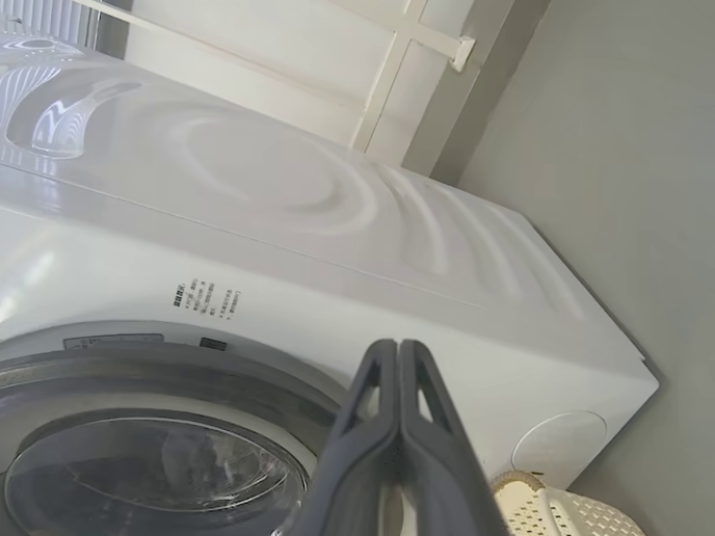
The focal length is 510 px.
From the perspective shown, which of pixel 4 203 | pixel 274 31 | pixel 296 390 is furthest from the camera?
pixel 274 31

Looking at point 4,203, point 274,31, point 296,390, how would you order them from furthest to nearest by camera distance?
point 274,31 > point 296,390 > point 4,203

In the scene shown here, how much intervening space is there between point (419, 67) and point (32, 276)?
3.161 ft

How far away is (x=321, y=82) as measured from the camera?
1.036 meters

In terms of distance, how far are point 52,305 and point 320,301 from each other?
0.601ft

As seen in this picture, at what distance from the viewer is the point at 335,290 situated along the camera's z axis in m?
0.389

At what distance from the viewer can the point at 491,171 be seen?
3.408 ft

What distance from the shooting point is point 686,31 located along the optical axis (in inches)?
23.97

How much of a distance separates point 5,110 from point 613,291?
2.133 ft

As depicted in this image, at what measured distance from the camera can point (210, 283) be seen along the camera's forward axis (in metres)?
0.367

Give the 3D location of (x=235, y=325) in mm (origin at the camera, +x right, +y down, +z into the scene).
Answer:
(-91, 43, 384)

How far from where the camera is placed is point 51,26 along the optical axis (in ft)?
2.867

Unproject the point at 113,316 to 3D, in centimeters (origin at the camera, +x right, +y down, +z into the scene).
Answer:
(-17.2, 3.4, 36.5)

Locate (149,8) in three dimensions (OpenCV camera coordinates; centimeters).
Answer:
(-36.9, -46.0, 90.6)

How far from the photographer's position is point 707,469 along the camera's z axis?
0.449m

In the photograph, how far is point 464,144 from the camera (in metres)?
1.088

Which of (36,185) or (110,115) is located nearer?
(36,185)

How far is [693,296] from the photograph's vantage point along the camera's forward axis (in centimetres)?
51.1

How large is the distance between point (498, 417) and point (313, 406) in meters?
0.190

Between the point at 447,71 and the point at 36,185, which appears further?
the point at 447,71

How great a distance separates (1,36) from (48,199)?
0.259 m

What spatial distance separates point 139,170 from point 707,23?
0.653m
